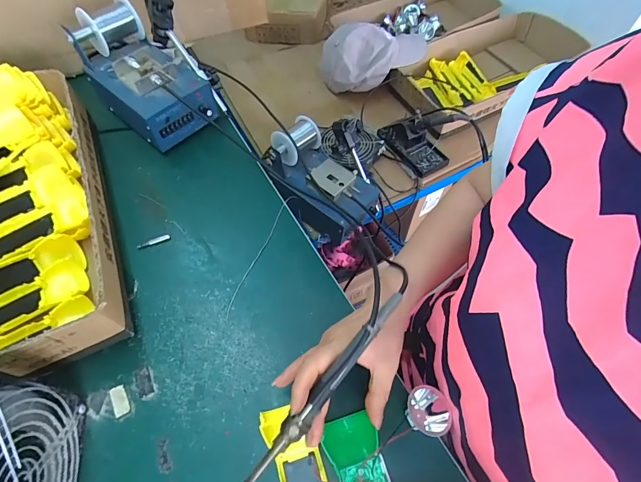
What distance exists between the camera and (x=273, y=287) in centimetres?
44.1

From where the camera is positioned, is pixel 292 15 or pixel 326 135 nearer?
pixel 326 135

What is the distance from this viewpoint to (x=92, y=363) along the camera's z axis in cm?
39.3

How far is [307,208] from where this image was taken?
0.661m

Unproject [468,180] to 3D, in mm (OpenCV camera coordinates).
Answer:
(179, -73, 432)

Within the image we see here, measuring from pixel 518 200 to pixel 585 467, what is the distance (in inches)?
7.26

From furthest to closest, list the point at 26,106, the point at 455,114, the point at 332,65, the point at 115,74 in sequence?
the point at 332,65 → the point at 455,114 → the point at 115,74 → the point at 26,106

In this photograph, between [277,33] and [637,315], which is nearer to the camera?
[637,315]

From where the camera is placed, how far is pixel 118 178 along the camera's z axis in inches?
20.79

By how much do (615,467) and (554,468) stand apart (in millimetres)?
34

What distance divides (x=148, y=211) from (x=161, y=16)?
0.987ft

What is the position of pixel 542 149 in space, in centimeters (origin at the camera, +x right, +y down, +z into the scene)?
(17.4, -7.2, 28.2)

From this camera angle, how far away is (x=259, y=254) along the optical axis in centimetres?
46.4

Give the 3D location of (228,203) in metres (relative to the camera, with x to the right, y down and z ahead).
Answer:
(-0.132, -0.053, 0.511)

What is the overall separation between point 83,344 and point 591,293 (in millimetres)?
430

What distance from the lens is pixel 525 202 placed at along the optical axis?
27.9cm

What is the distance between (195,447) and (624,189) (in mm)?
403

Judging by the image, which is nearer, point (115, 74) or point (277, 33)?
point (115, 74)

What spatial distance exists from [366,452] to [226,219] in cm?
32.7

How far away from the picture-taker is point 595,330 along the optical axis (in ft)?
0.689

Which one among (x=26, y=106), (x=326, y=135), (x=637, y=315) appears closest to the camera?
(x=637, y=315)

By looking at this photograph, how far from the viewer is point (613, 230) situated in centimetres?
21.3

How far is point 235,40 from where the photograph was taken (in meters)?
1.062
